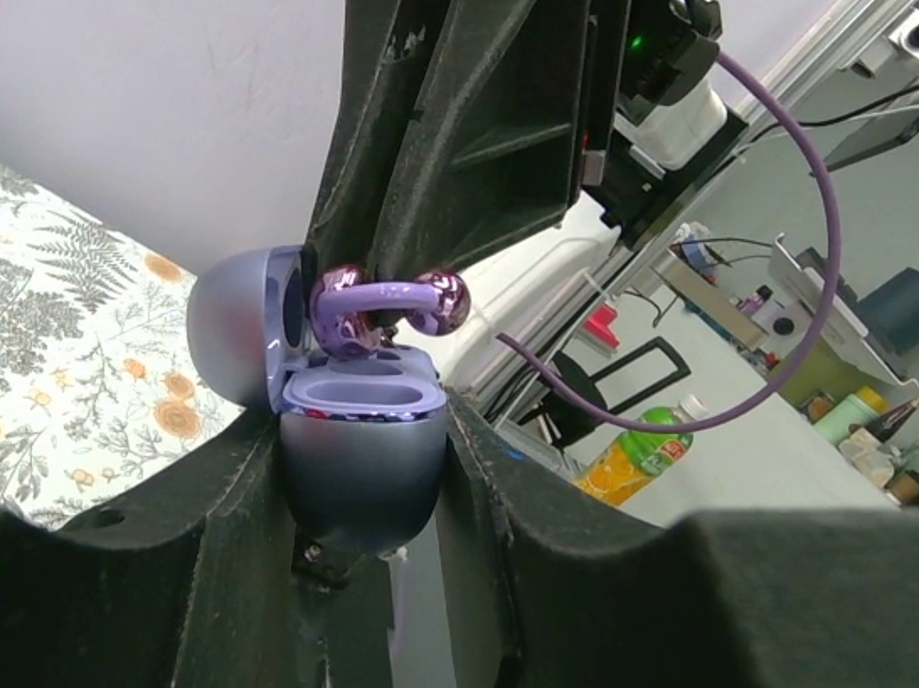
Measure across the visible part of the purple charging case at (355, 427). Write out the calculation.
Real size ≈ 5.1 cm
Endpoints: (242, 255), (422, 529)
Size in the image = √((422 − 242)² + (529 − 255)²) = 328 px
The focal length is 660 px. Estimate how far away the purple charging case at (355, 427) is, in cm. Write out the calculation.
Distance from the camera = focal length × real size / size in the image = 660 × 5.1 / 328 = 10.3 cm
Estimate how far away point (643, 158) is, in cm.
50.1
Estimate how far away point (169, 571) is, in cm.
5.5
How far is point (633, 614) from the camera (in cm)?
4.3
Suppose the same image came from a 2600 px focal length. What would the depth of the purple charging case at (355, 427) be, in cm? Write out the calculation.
Distance from the camera = focal length × real size / size in the image = 2600 × 5.1 / 328 = 40.4 cm
